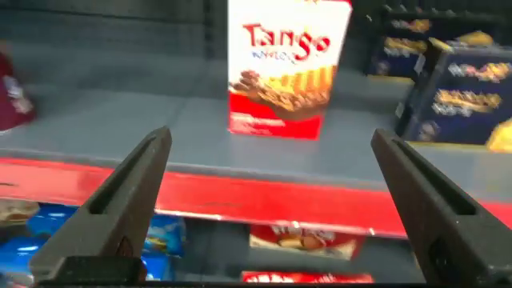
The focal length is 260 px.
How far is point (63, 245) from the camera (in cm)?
6.4
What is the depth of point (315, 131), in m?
0.313
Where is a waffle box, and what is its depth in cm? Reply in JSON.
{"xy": [286, 32], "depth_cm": 24.2}
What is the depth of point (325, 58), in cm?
26.0
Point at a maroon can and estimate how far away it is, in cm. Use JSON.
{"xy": [17, 107], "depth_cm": 27.9}
